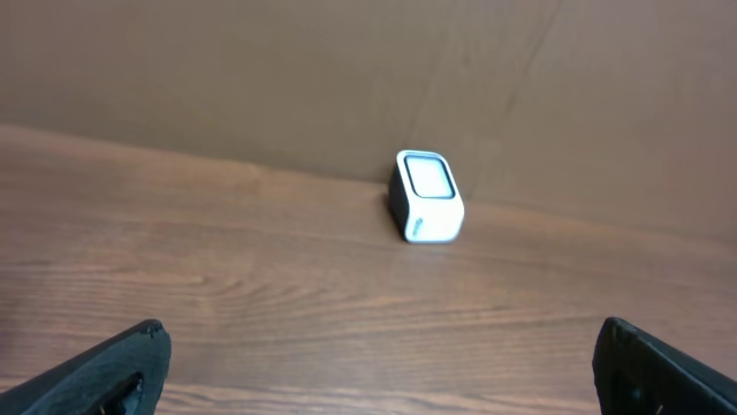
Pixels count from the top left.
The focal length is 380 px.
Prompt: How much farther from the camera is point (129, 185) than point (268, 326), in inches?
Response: Approx. 4.8 inches.

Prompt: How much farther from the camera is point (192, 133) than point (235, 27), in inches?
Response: Approx. 3.6 inches.

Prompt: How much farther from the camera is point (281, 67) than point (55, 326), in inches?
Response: Approx. 8.8 inches.

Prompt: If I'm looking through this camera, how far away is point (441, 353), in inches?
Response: Approx. 15.9 inches.

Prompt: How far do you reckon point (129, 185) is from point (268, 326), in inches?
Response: Approx. 11.6 inches.

